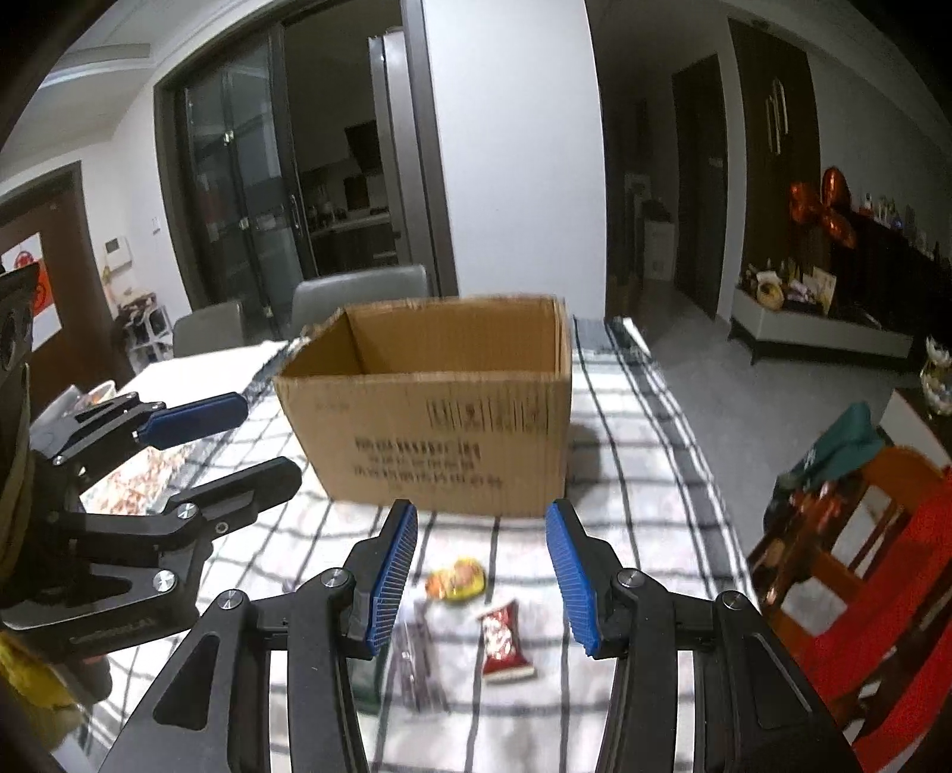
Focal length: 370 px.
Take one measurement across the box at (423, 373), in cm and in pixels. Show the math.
Real size ≈ 20.6 cm
Edge pixels: (423, 299), (423, 510)
Apparent size = 510 − 299 = 211 px
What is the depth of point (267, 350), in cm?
72.8
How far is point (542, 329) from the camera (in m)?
0.352
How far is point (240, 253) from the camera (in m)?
1.488
